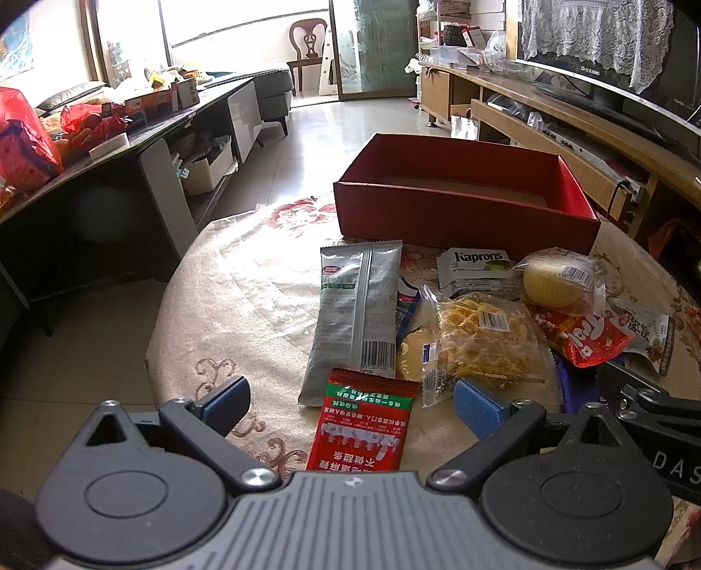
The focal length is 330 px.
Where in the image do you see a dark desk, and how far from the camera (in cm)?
(95, 191), 43.0 cm

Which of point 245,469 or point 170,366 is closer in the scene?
point 245,469

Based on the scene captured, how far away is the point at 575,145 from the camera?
0.481m

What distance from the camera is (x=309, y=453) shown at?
0.199 meters

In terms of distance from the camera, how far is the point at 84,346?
55.8 centimetres

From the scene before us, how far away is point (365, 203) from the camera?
1.048 feet

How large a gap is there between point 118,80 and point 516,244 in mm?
3032

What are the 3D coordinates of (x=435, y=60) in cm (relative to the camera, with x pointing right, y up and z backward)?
(38.0, 112.3, -116.0)

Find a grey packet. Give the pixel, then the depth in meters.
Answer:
(355, 315), 0.237 meters

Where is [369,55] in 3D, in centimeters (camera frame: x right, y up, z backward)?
(14.1, 202.9, -209.0)

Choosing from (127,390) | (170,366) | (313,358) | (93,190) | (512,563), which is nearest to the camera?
(512,563)

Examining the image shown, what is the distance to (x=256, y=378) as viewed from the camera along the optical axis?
24.4 centimetres

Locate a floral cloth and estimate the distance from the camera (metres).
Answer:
(245, 280), 0.323 metres

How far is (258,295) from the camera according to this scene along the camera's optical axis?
0.307 m

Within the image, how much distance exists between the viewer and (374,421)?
0.191 meters

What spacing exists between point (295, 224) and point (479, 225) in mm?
213

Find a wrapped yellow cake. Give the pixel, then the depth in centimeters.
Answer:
(557, 280), 22.2 centimeters

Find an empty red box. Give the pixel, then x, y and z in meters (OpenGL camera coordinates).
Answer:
(464, 215), at (0.107, 0.086, -0.294)

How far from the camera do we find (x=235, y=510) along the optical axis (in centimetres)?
4.8

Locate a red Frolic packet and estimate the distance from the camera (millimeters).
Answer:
(578, 337), 221 millimeters

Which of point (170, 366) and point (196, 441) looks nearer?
point (196, 441)

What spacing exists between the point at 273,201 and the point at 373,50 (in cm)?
206.0

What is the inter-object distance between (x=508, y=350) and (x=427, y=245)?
162mm
